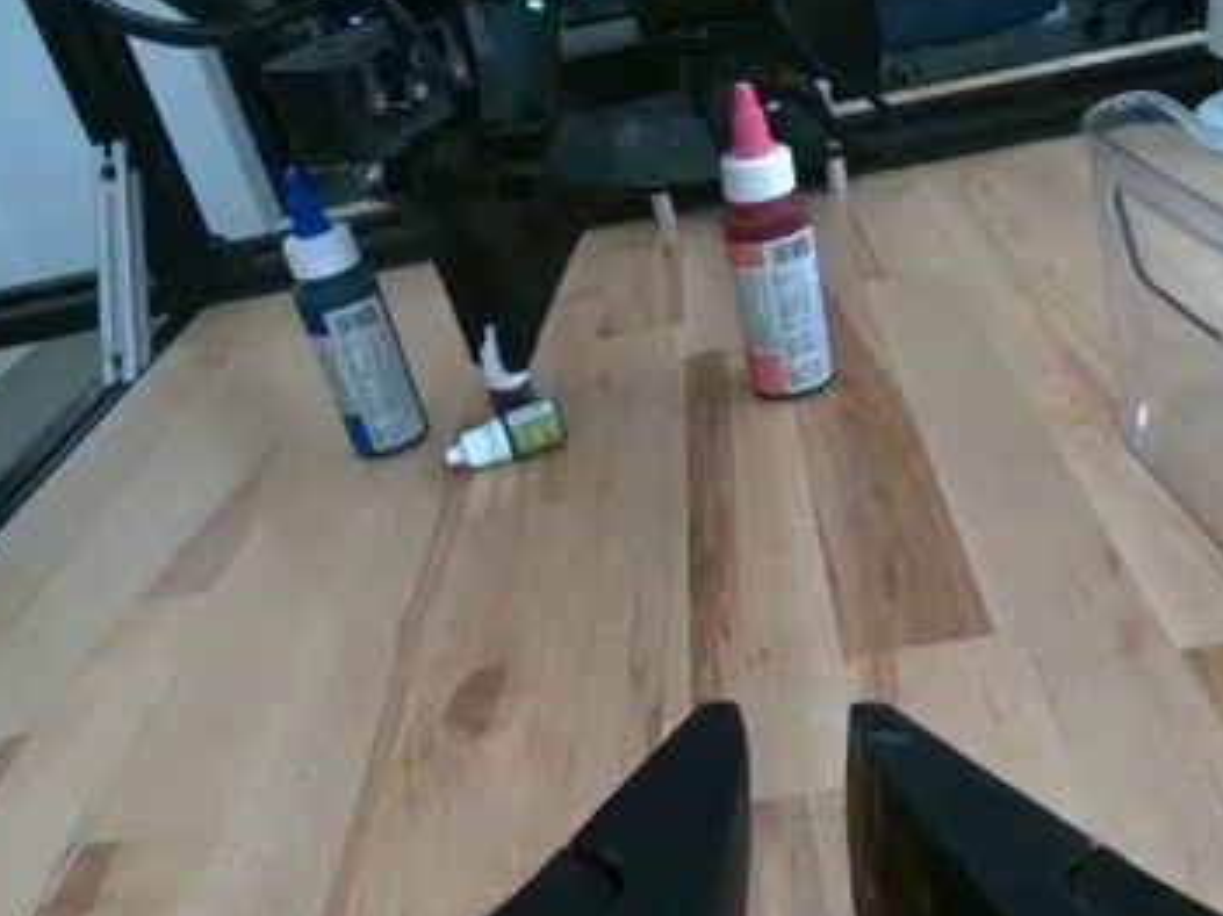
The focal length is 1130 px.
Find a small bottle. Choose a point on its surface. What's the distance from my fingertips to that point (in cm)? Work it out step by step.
Where the fingertips would meet: at (796, 746), depth ≈ 10.9 cm
Small bottle: at (768, 214), depth ≈ 42.7 cm
Forward = object depth - fingertip depth = 42.7 - 10.9 = 31.8 cm
Right of the fingertips ≈ 2.0 cm
Down from the fingertips ≈ -14.7 cm
Total distance = sqrt(forward^2 + right^2 + down^2) = sqrt(31.8^2 + 2.0^2 + (-14.7)^2) = 35.1 cm
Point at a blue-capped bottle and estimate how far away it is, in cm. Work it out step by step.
Position in the image: (343, 304)
Opposite edges: (289, 176), (399, 451)
Size in pixels = sqrt((399 - 289)^2 + (451 - 176)^2) = 296 px
Physical size ≈ 11.9 cm
Distance = focal length * physical size / size in pixels = 1130 * 11.9 / 296 = 45.4 cm
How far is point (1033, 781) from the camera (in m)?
0.272
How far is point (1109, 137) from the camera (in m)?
0.334
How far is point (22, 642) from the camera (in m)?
0.423
